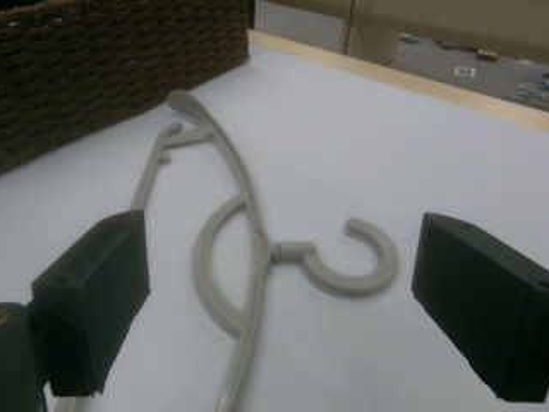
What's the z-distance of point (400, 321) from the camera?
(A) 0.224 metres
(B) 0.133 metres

(A)

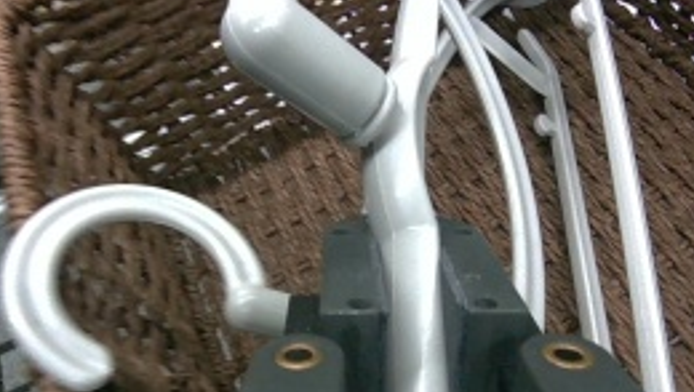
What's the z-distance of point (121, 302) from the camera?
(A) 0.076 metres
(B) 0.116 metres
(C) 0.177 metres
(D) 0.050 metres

(C)

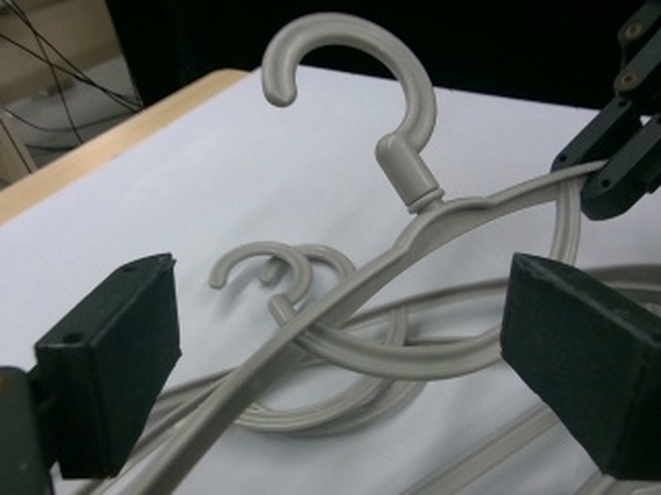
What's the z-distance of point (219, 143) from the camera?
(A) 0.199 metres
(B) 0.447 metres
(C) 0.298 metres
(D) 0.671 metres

(B)

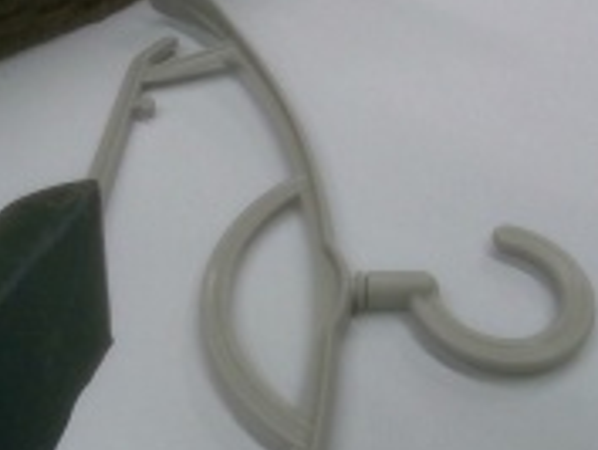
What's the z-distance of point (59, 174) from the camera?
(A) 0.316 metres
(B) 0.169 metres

(A)

